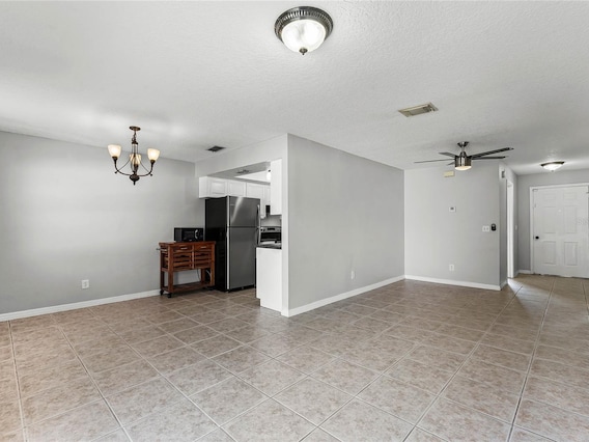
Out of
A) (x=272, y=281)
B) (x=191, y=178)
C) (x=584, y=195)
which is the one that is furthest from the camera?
(x=584, y=195)

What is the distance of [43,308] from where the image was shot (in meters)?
3.96

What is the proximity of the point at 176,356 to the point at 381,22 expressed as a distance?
3.12 meters

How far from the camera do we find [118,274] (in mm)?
4669

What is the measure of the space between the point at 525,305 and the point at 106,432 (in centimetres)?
543

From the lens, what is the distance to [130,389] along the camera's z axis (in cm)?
219

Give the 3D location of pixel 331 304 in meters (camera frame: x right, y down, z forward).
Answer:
(0.56, 1.29, 4.57)

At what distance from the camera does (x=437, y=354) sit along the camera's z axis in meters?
2.88

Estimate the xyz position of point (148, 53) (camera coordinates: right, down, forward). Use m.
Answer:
(-1.04, -1.19, 2.04)

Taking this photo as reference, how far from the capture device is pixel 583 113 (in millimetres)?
3299

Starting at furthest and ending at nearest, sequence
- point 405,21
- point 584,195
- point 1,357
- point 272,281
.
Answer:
1. point 584,195
2. point 272,281
3. point 1,357
4. point 405,21

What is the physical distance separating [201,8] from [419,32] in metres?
1.34

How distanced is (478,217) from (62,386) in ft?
21.8

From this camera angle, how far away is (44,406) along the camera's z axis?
1965 mm

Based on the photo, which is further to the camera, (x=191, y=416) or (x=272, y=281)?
(x=272, y=281)

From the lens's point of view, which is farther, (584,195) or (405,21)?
(584,195)

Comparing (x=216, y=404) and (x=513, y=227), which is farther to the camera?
(x=513, y=227)

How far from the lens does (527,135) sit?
13.5 feet

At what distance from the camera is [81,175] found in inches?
170

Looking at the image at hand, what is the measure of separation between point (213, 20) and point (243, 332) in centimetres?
298

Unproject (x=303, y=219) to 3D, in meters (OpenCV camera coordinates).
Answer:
(0.12, -0.02, 4.20)

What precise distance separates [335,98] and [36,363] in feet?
12.1

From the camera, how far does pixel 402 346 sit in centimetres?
307
